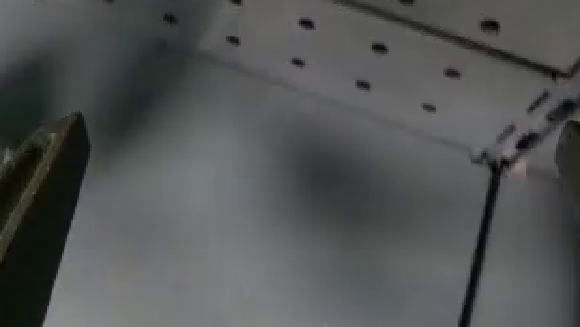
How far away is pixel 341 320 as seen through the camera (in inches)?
8.66

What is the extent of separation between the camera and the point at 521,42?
0.179 metres

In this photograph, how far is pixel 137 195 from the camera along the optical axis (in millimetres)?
229

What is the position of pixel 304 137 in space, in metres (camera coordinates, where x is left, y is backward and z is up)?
(-0.005, -0.245, 0.010)

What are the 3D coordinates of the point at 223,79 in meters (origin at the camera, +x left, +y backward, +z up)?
(0.027, -0.249, 0.034)

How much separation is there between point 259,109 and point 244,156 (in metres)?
0.021

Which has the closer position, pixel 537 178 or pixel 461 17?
pixel 461 17

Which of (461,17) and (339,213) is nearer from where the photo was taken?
(461,17)

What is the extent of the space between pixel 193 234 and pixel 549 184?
14.1 centimetres

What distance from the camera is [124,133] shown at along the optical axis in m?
0.238

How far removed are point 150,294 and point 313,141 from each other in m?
0.085

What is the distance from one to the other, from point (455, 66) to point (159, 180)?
0.115 metres

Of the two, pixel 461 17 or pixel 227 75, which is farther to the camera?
pixel 227 75

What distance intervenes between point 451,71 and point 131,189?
123 millimetres

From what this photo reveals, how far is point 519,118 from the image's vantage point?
0.701 ft

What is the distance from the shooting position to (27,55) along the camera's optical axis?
9.62 inches

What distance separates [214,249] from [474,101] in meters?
0.106

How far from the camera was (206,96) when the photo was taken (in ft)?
0.809

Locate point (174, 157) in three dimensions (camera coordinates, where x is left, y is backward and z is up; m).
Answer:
(0.045, -0.237, 0.002)

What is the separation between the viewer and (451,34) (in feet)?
0.612

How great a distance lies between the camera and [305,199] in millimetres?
236
